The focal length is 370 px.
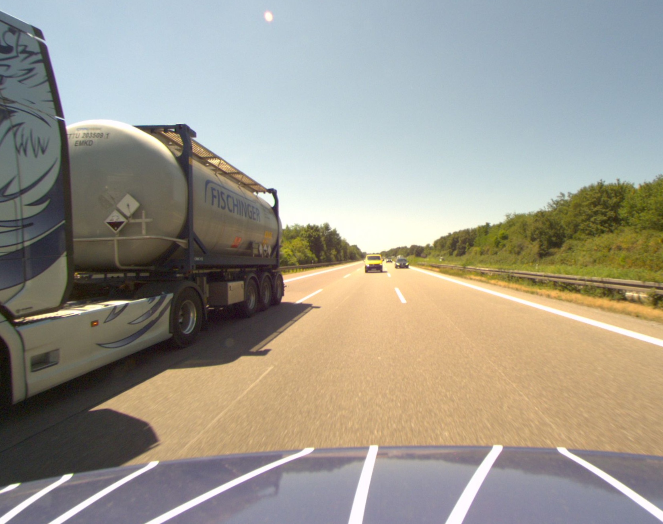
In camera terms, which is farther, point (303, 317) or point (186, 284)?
point (303, 317)

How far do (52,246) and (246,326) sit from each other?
18.7 feet

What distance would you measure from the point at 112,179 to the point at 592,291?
541 inches

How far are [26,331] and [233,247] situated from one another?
545cm

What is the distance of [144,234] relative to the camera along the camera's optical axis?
247 inches

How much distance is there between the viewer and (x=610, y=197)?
171ft

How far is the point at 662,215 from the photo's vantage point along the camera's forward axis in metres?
39.0

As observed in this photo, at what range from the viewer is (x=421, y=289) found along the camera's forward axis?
58.3ft

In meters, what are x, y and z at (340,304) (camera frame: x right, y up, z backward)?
(0.42, -1.54, -13.09)

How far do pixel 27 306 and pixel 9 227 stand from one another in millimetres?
784

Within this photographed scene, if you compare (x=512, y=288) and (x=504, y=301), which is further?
(x=512, y=288)

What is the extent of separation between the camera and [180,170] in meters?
7.11

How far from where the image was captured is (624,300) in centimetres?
989

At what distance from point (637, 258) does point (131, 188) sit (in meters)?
49.1

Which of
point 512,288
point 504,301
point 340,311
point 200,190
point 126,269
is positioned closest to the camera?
point 126,269

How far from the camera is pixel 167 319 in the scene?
625 centimetres

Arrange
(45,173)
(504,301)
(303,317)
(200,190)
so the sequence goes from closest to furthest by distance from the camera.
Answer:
(45,173), (200,190), (303,317), (504,301)

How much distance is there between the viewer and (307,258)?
66.5 m

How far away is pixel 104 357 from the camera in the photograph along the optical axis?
4960mm

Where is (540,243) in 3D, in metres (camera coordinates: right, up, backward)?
(38.07, 3.37, -62.09)

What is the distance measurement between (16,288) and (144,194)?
111 inches

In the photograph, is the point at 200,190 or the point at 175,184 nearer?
the point at 175,184

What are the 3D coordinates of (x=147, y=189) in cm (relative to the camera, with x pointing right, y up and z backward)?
(-294, 118, -640)
